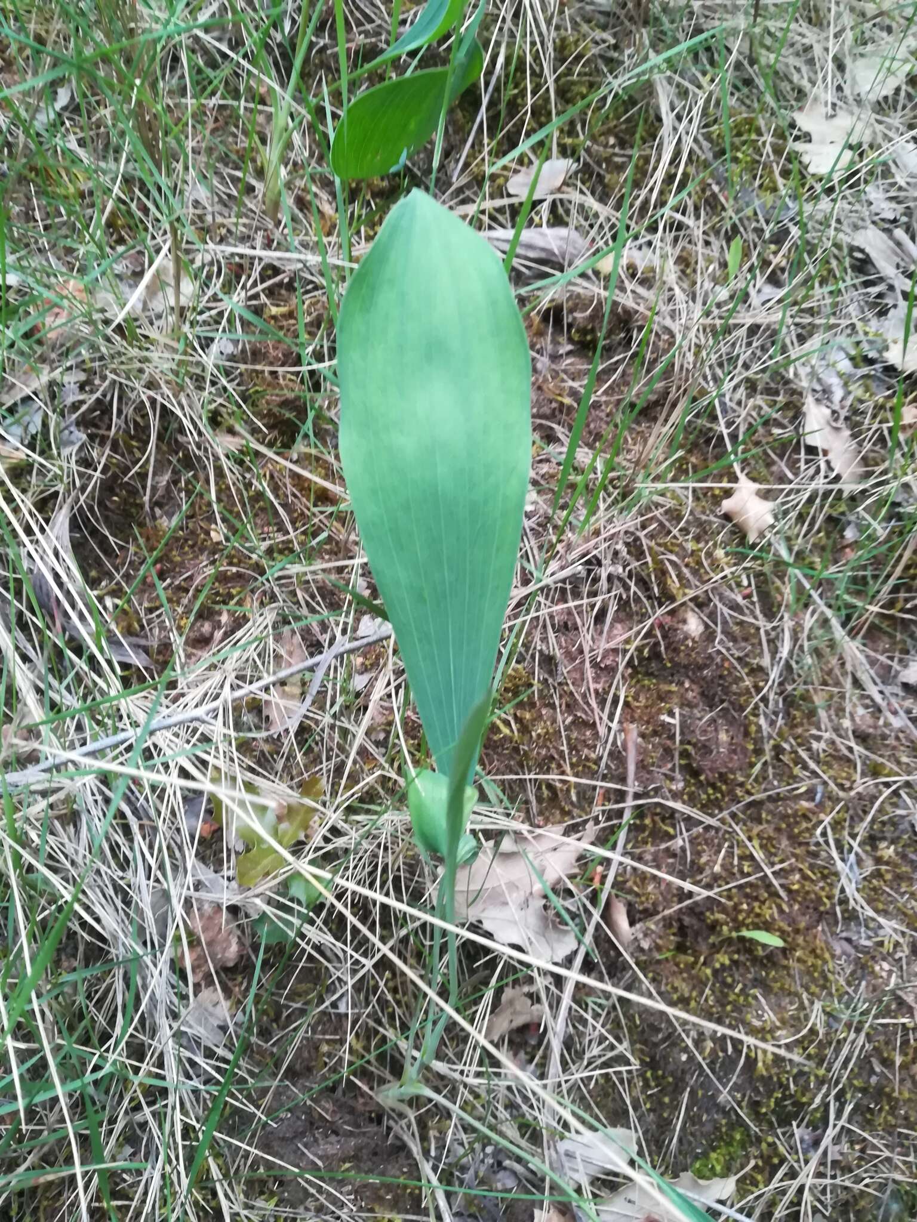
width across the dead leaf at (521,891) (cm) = 4
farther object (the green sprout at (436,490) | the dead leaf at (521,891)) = dead leaf
